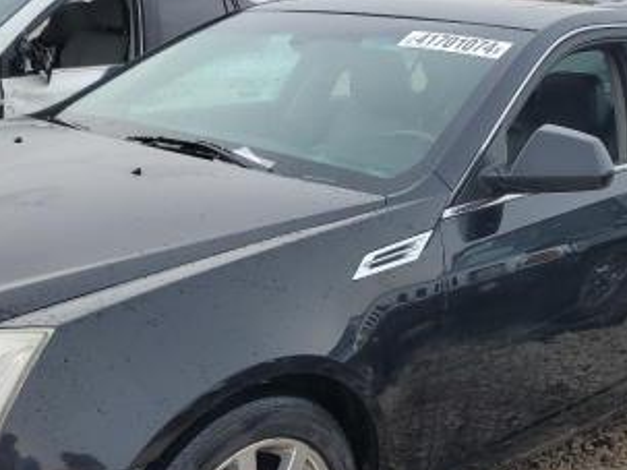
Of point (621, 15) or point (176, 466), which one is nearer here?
point (176, 466)

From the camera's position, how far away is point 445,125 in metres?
2.93

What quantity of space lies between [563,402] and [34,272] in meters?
1.77

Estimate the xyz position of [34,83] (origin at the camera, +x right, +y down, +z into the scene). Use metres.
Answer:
(-1.41, -0.76, 5.31)

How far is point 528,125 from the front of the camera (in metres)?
3.13

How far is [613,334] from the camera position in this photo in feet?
11.0

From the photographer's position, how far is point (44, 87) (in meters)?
5.35

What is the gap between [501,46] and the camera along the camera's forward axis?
3197 mm

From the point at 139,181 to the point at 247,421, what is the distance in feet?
2.71

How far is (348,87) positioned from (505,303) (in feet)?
2.74

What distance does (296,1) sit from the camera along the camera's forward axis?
401 centimetres

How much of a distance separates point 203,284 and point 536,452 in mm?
1479

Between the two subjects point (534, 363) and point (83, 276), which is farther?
point (534, 363)

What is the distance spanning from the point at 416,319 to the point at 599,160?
65 centimetres

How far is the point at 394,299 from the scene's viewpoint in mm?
2553

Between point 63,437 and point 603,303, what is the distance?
1.90 m

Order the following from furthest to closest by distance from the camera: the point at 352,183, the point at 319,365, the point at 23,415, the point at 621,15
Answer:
the point at 621,15 → the point at 352,183 → the point at 319,365 → the point at 23,415

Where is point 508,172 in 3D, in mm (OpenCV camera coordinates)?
(512, -161, 2850)

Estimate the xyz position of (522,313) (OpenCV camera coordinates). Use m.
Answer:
(0.57, 0.22, 2.93)

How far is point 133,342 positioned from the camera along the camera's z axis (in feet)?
6.74

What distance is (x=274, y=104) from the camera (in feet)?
10.8

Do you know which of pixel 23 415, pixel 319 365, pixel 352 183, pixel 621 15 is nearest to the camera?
pixel 23 415

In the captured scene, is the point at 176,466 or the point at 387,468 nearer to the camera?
the point at 176,466
